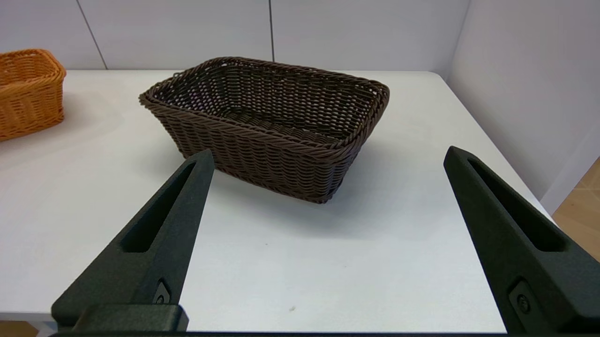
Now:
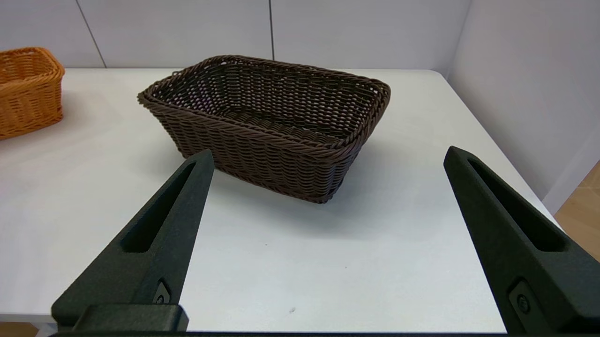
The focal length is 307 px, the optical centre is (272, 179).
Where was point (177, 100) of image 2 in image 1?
[178, 101]
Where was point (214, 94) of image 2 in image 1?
[215, 96]
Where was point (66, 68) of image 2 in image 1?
[68, 70]
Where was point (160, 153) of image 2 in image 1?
[161, 154]
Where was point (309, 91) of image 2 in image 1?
[309, 92]
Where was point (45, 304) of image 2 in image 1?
[45, 304]
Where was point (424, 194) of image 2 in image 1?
[423, 194]
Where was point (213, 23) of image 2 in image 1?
[213, 24]
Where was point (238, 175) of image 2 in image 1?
[238, 175]
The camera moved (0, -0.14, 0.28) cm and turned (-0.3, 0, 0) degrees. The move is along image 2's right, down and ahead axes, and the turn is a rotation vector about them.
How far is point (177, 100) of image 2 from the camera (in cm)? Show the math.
Same point in image 1: (178, 101)
Lens distortion: small
Corrected for the turn = (178, 101) rotated by (0.3, 0, 0) degrees = (178, 99)
Parallax in x = 178 - 177 = 1 px, too small to triangulate
Depth by eye: about 43.3 cm
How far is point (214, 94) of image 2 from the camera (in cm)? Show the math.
Same point in image 1: (215, 96)
Lens distortion: small
Corrected for the turn = (215, 96) rotated by (0.3, 0, 0) degrees = (215, 94)
Parallax in x = 215 - 214 = 1 px, too small to triangulate
Depth by eye: about 50.3 cm
